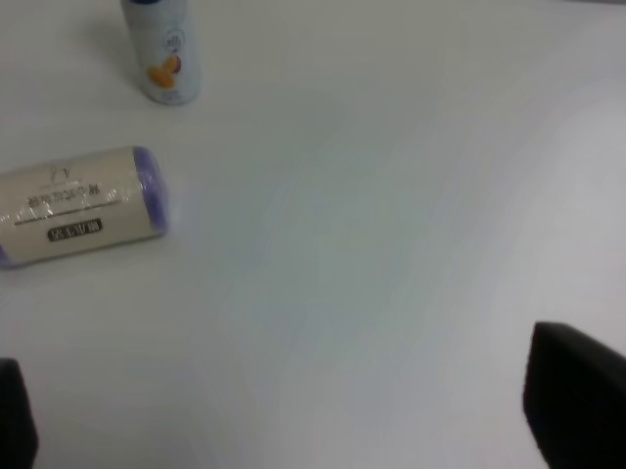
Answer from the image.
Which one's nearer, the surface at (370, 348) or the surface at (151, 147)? The surface at (370, 348)
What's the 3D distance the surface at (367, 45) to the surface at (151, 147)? 0.228m
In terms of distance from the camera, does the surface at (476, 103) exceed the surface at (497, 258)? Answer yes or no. Yes
